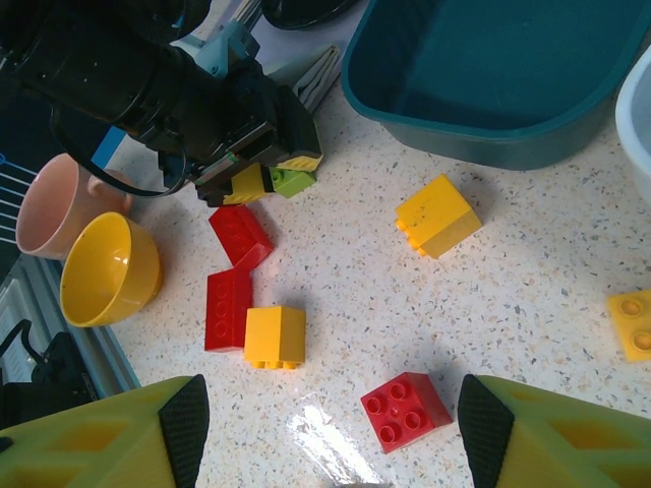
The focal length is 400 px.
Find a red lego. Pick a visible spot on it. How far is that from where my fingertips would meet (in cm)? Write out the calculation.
Where the fingertips would meet: pixel (332, 395), depth ≈ 9.3 cm
Red lego: pixel (406, 410), depth ≈ 21.0 cm
Ahead = object depth - fingertip depth = 21.0 - 9.3 = 11.7 cm
Right of the fingertips ≈ 4.1 cm
Down from the fingertips ≈ 5.1 cm
Total distance = sqrt(ahead^2 + right^2 + down^2) = sqrt(11.7^2 + 4.1^2 + 5.1^2) = 13.4 cm
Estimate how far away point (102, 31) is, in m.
0.189
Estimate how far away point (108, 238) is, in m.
0.409
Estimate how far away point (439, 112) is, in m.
0.291
